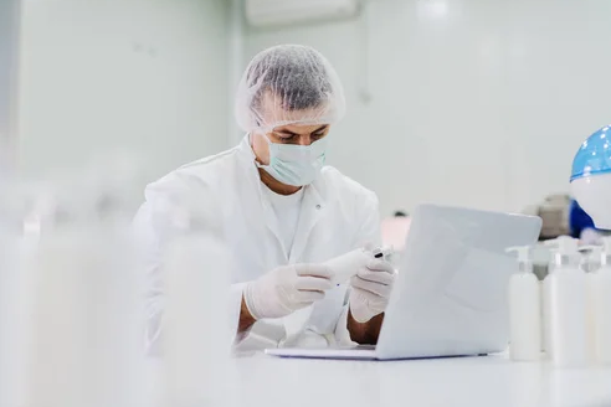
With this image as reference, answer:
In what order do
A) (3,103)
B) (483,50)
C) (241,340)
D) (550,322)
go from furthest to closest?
(483,50)
(3,103)
(241,340)
(550,322)

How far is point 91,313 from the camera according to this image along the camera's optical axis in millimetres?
506

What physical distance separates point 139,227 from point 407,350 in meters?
0.67

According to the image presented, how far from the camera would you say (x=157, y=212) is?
0.72 meters

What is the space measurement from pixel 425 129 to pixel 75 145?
1.66 metres

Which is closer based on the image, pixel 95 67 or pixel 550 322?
pixel 550 322

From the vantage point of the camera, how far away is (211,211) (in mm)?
622

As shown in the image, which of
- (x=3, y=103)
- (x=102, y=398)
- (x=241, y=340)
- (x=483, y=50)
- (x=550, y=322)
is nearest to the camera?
(x=102, y=398)

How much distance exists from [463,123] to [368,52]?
66 cm

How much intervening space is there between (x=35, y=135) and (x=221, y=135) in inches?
51.0

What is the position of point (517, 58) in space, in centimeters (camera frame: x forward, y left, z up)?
(360, -100, 68)

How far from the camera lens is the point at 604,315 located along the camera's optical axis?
1051 millimetres

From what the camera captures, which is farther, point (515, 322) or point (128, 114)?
point (128, 114)

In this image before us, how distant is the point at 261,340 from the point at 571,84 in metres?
2.34

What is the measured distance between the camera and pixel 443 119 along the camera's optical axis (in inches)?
148

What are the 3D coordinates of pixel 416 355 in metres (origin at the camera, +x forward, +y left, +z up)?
(1.18, -0.17, -0.23)

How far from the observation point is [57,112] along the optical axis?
3233 millimetres

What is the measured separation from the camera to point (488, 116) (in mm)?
3658

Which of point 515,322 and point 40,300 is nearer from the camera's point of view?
point 40,300

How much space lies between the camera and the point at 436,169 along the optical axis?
3772 millimetres

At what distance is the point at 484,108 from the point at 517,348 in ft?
8.81

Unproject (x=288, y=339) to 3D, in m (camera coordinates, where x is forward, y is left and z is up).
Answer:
(1.73, 0.04, -0.30)

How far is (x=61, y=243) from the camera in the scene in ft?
1.69
